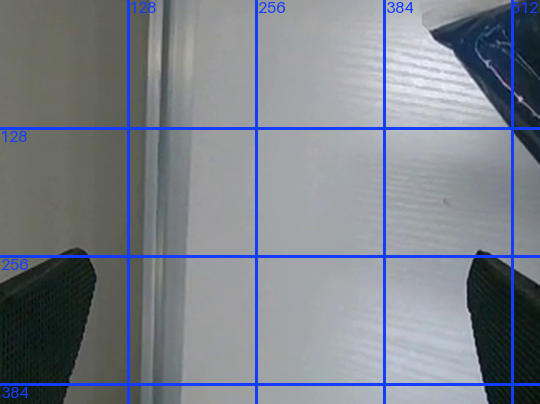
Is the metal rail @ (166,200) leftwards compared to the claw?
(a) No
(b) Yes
b
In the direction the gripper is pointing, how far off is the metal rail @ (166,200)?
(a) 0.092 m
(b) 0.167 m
b
